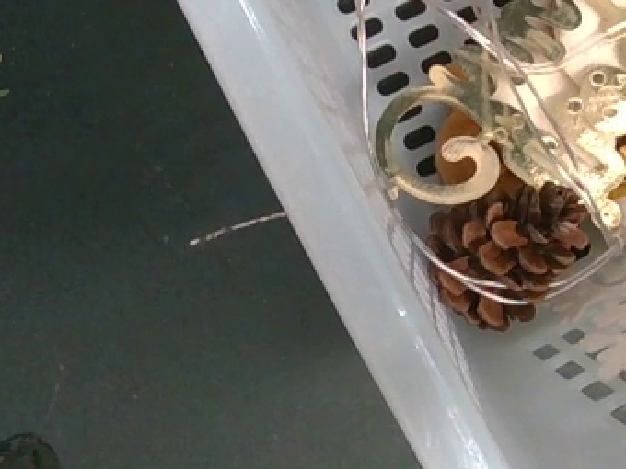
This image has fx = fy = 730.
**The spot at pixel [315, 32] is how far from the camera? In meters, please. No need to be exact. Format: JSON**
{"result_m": 0.22}

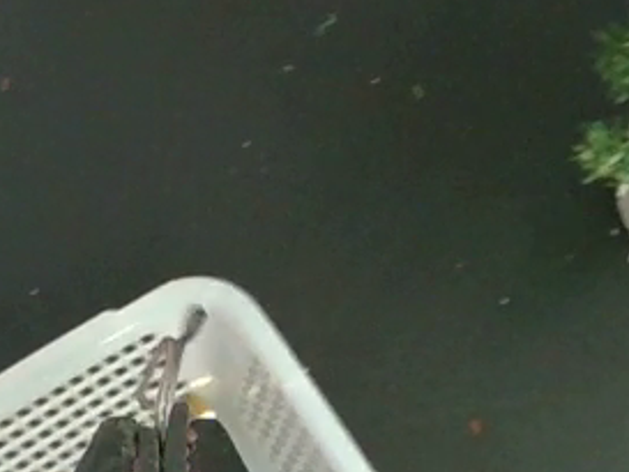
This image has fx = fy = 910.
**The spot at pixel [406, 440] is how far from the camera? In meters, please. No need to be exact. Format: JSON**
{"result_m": 0.53}

